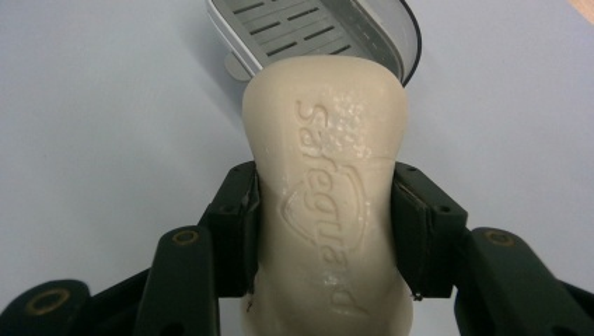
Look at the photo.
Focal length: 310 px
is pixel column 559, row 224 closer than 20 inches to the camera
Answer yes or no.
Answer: Yes.
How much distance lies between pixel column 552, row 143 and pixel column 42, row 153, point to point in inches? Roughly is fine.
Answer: Approximately 13 inches.
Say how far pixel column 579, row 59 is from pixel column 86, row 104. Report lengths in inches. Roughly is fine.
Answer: Approximately 14 inches.
